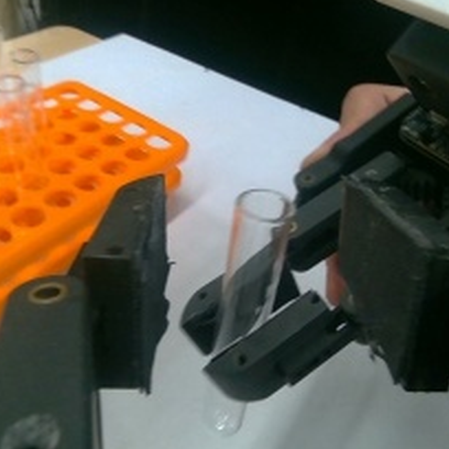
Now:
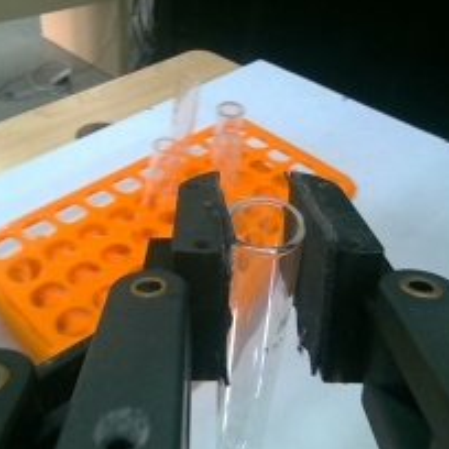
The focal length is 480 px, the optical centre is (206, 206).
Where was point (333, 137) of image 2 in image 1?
[189, 106]
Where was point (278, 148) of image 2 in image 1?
[112, 109]
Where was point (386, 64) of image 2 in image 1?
[272, 50]
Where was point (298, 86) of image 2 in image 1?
[160, 59]
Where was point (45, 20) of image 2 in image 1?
out of view
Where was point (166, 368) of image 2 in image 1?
on the gripper
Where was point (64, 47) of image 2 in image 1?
out of view
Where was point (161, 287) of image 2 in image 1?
on the gripper
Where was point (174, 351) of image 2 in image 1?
on the gripper
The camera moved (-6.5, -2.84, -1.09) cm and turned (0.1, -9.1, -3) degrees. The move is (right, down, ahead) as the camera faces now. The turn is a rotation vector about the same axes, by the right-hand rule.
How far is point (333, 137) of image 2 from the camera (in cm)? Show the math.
In image 1: (189, 106)
Lens distortion: small
Corrected for the turn = (189, 106) rotated by (-0.1, 9.1, 3) degrees = (271, 107)
Shift in x = 271 - 333 = -62 px
Pixels from centre = 271 - 206 = 65 px
Depth = (focal length · move right - pixels from centre · move ahead) / shift = (480 · (-6.5) - 65 · (-1.09)) / (-62) = (-3120 - (-70.85)) / (-62) = -3049.15 / (-62) = 49.2 cm
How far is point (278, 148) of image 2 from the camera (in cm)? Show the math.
In image 1: (112, 109)
Lens distortion: small
Corrected for the turn = (112, 109) rotated by (-0.1, 9.1, 3) degrees = (194, 109)
Shift in x = 194 - 278 = -84 px
Pixels from centre = 194 - 206 = -12 px
Depth = (focal length · move right - pixels from centre · move ahead) / shift = (480 · (-6.5) - (-12) · (-1.09)) / (-84) = (-3120 - 13.08) / (-84) = -3133.08 / (-84) = 37.3 cm
